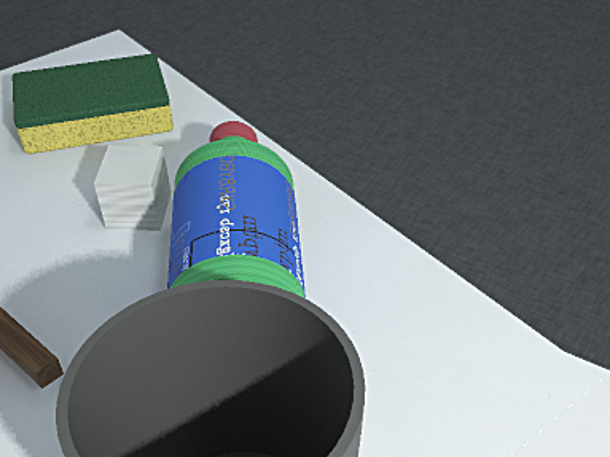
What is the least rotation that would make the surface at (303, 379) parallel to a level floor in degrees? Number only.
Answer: 87
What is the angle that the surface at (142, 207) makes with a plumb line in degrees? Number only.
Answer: 0
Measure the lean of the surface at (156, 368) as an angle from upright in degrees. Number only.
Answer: 3
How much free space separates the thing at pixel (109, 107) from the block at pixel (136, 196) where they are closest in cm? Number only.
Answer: 5.7
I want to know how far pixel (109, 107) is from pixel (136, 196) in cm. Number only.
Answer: 10.2
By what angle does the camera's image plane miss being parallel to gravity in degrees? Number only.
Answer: 41
